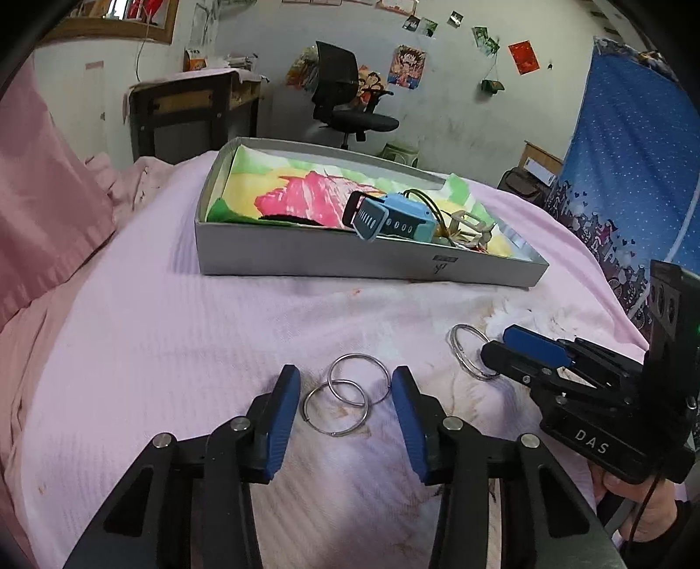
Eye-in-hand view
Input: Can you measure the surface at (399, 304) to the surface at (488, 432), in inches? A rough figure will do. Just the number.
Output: 4
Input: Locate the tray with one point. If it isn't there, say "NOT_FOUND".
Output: (350, 262)
